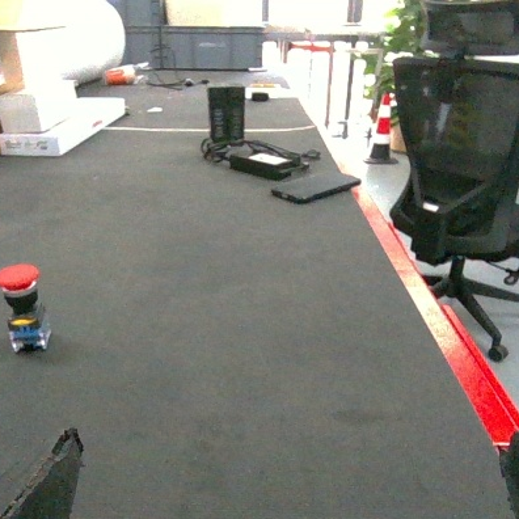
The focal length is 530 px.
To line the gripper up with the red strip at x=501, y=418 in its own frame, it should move 0.205 meters to the right and 0.219 meters down.
